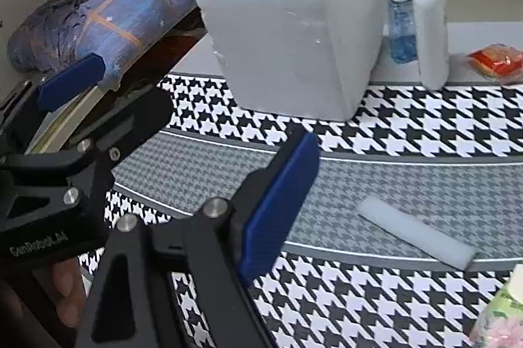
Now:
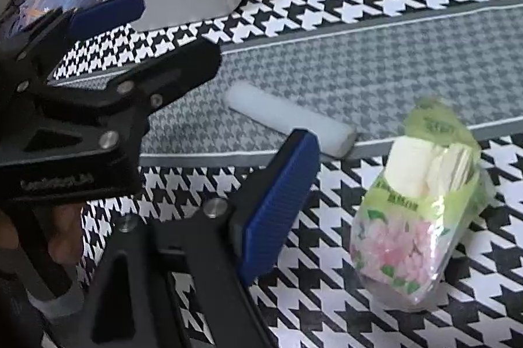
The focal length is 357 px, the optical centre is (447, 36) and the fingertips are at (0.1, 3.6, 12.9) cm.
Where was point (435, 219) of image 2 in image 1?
out of view
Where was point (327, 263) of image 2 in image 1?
[450, 342]
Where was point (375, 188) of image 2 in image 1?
[500, 297]
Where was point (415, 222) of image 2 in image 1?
out of view
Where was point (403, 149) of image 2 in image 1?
[522, 272]
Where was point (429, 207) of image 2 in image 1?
out of view
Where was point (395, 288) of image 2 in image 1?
out of view
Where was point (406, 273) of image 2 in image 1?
out of view
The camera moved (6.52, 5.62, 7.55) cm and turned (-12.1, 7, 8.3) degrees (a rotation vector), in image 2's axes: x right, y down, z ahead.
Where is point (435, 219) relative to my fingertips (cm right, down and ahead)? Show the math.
Match in image 1: out of view, so can't triangulate
Depth ≈ 13.2 cm
Right of the camera ≈ -0.5 cm
Down from the camera ≈ 7.5 cm
From the fingertips = (right, down, depth) - fingertips = (-0.5, 7.5, 13.2) - (0.1, 3.6, 12.9) = (-0.6, 3.9, 0.3) cm
Would closing now pinch that exact spot? no
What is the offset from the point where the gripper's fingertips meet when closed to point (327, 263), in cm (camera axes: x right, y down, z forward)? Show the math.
Match in image 1: (450, 342)
Lens distortion: too large to triangulate
Depth ≈ 14.4 cm
Right of the camera ≈ -6.0 cm
Down from the camera ≈ 11.4 cm
From the fingertips = (right, down, depth) - fingertips = (-6.0, 11.4, 14.4) - (0.1, 3.6, 12.9) = (-6.1, 7.8, 1.5) cm
Would closing now pinch that exact spot? no
